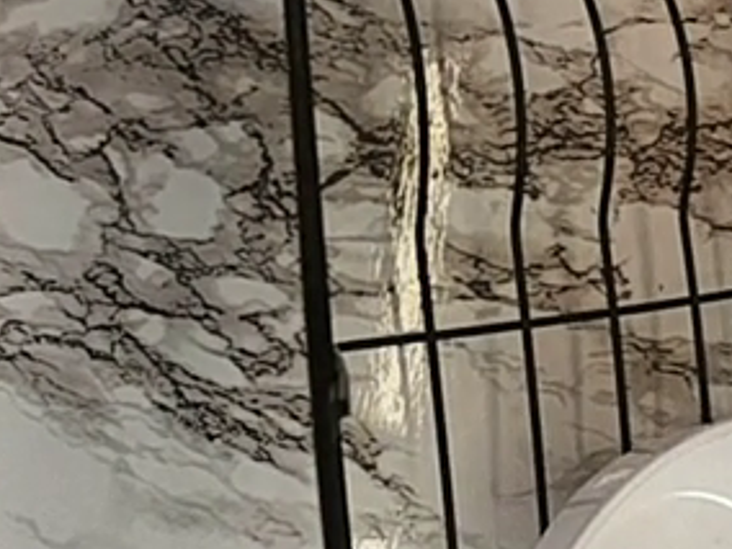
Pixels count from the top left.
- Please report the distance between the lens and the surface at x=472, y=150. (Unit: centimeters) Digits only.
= 25.8
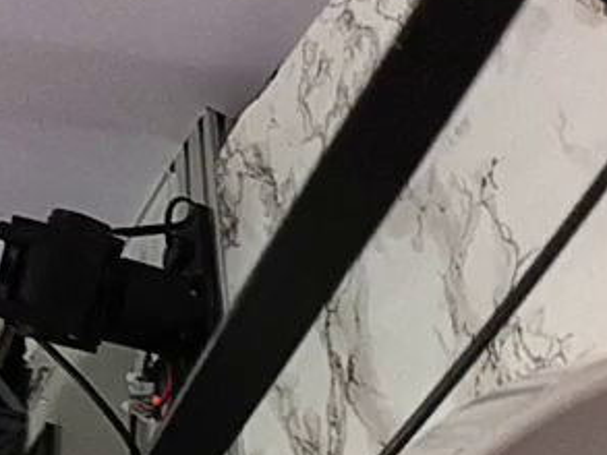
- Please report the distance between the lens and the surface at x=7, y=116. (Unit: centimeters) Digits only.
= 62.2
